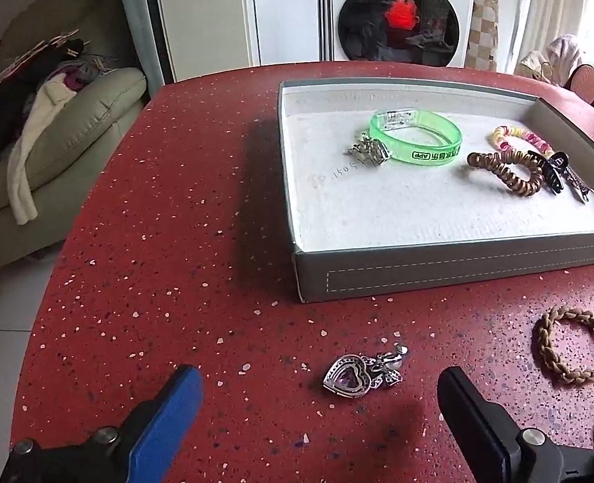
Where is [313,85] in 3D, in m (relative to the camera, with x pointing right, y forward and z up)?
(0.013, 0.274, 0.144)

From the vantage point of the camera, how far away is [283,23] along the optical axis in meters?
1.089

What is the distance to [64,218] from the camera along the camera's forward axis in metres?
0.825

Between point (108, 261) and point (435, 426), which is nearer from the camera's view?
point (435, 426)

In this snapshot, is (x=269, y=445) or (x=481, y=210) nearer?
(x=269, y=445)

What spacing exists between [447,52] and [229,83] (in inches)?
45.55

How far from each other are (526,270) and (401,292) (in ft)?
0.250

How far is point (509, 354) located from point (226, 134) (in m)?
0.277

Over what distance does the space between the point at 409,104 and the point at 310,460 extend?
12.00 inches

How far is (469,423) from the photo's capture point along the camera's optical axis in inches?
2.84

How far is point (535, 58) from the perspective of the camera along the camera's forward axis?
77.2cm

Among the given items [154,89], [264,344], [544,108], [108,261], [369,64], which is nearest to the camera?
[264,344]

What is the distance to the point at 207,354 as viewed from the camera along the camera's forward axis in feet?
0.458

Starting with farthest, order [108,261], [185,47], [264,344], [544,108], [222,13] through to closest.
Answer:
1. [185,47]
2. [222,13]
3. [544,108]
4. [108,261]
5. [264,344]

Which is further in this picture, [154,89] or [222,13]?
[154,89]

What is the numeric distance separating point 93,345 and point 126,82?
0.939m

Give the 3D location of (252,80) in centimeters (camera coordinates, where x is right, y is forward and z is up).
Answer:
(-6.0, 39.2, 21.4)

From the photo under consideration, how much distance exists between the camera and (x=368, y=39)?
1089mm

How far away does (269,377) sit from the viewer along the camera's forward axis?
0.425 ft

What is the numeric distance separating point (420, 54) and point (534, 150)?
114.5 cm

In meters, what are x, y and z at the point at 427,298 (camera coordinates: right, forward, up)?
(0.064, 0.149, -0.027)

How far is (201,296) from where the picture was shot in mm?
163

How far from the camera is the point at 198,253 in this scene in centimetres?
18.4
